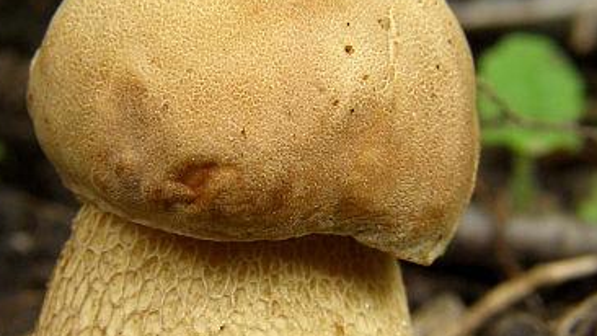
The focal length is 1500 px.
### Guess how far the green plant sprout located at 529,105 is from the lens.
22.6 cm

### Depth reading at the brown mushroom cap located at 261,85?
14.5 cm

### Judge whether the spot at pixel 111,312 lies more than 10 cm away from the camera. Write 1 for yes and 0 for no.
1

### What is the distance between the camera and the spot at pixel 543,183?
25.1 cm

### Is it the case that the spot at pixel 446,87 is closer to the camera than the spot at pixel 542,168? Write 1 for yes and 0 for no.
1

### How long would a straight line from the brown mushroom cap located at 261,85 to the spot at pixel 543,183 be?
11.7 cm

